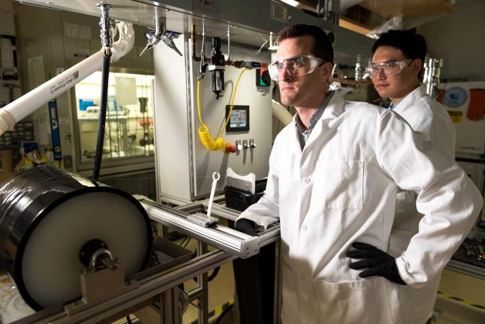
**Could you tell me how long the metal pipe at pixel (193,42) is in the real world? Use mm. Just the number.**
163

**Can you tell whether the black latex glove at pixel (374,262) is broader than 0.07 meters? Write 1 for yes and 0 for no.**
1

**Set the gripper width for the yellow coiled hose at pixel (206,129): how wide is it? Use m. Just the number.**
0.130

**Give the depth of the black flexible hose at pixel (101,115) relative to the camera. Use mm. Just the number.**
1353

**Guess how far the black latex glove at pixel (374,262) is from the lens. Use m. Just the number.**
1.199

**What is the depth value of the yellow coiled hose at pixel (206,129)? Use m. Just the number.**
1.920

